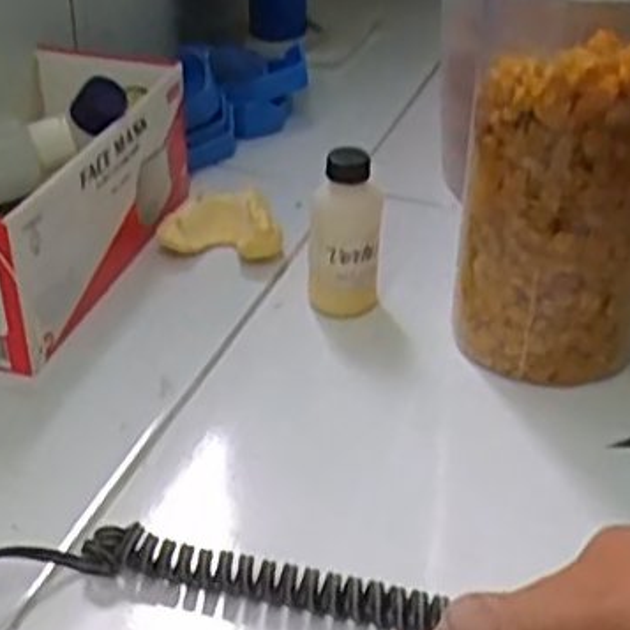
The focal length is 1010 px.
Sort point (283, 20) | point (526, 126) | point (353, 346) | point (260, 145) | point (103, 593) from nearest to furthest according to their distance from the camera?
point (103, 593), point (526, 126), point (353, 346), point (260, 145), point (283, 20)

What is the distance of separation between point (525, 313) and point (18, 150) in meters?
0.257

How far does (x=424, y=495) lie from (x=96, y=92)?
27.3cm

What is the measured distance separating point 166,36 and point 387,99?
0.191 meters

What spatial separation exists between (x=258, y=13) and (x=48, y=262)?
46.8cm

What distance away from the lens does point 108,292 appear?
0.547 meters

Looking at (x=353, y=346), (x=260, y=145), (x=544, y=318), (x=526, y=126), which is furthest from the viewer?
(x=260, y=145)

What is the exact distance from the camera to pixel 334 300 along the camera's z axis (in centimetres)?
52.2

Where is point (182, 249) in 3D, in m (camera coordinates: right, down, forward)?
(-0.075, -0.037, 0.569)

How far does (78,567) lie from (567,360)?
236 mm

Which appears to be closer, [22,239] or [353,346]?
[22,239]

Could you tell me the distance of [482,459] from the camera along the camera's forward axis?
0.509m

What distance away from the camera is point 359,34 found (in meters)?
0.901

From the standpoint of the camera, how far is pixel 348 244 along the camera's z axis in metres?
0.501

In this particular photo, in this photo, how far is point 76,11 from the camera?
65.1 centimetres

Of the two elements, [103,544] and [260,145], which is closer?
[103,544]

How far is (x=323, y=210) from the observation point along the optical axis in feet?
1.630

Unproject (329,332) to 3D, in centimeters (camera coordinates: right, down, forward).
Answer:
(0.7, 0.9, 52.5)

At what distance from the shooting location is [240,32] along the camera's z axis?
2.805 feet

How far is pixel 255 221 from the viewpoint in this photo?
0.572 meters

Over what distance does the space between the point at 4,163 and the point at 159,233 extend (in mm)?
104

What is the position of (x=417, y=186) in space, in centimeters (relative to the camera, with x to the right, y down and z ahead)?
(8.0, -10.1, 79.0)
